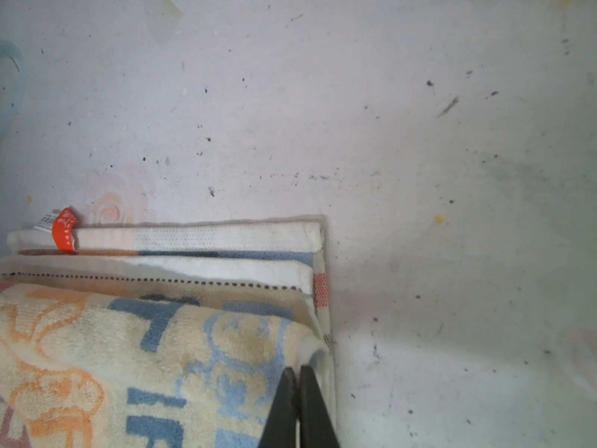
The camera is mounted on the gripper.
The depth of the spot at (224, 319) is 11 centimeters.
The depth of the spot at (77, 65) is 19 centimeters.
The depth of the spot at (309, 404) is 7 centimeters.
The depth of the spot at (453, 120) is 12 centimeters.
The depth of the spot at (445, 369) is 12 centimeters.
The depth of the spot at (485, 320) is 11 centimeters.
